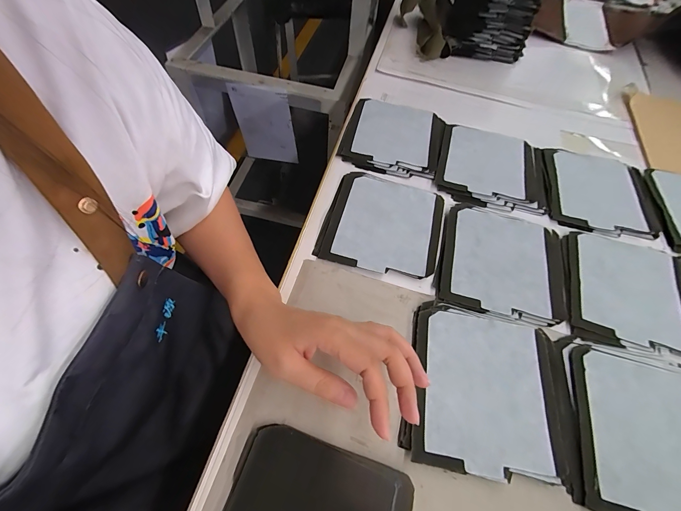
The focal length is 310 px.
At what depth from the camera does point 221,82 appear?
0.70 metres

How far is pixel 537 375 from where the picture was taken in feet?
0.98

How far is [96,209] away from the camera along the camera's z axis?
0.670 ft

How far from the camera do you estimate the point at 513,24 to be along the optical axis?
21.15 inches

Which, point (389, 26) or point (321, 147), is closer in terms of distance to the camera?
point (389, 26)

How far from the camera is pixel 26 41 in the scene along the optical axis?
0.16 m

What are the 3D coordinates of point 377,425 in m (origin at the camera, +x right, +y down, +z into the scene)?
(0.025, 0.115, 0.213)

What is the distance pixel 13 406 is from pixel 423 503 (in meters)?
0.29

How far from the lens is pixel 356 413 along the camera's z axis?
27.9 centimetres

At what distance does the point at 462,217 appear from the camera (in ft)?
1.28

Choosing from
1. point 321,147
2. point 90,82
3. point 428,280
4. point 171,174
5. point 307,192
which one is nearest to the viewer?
point 90,82

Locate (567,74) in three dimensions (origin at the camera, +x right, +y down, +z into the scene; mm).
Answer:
(445, -355, 617)

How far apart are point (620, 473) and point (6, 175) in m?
0.48

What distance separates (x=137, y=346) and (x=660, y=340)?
49.7cm

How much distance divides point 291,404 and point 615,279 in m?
0.38

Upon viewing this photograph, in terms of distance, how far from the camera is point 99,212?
0.21 meters

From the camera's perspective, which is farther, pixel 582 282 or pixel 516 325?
pixel 582 282

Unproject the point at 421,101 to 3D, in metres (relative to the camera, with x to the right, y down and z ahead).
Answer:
(0.133, -0.253, 0.518)

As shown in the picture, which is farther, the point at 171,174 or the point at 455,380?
the point at 455,380

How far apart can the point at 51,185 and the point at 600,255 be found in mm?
518

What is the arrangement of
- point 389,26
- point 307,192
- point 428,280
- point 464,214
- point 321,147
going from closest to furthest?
point 428,280 → point 464,214 → point 389,26 → point 307,192 → point 321,147

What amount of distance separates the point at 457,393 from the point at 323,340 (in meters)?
0.14

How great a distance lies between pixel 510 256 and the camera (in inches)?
14.41
